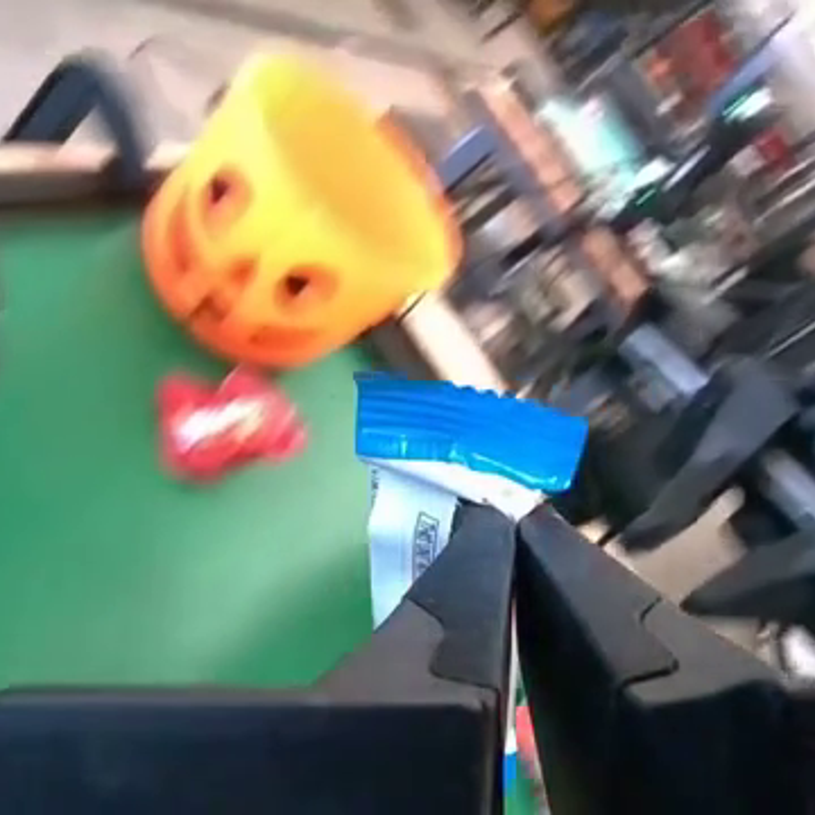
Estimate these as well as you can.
[request] Using depth, how far is the orange bucket located at 299,229 from the red packet located at 229,422?
A. 2.5 cm B. 5.4 cm C. 11.4 cm
[reply] C.
[request] How wide is the red packet located at 229,422 where the fingers would close on it?
A. 7.6 cm B. 4.7 cm
[reply] A.
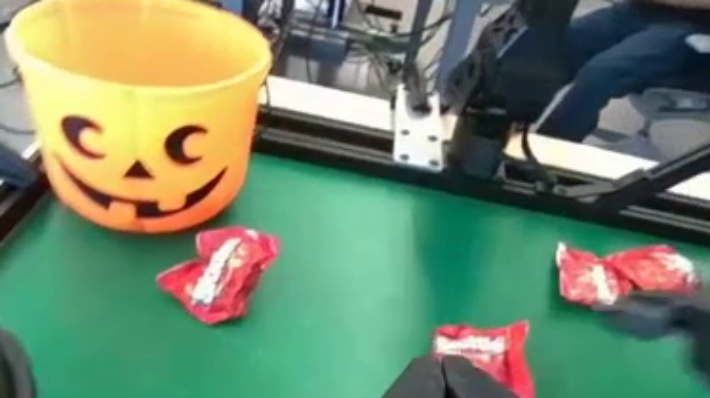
[request] Using depth, how far is the red packet located at 208,282 from the orange bucket located at 145,63?
A. 12.3 cm B. 6.8 cm C. 3.8 cm D. 22.3 cm
[reply] D.
